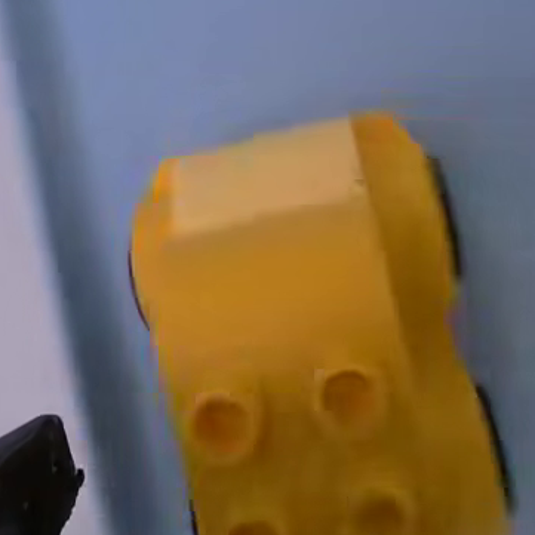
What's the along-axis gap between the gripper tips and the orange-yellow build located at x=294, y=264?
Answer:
0.6 cm.
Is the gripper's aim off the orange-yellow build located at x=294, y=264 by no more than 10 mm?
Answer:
No.
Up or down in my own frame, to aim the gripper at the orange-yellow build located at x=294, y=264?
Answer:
Up.
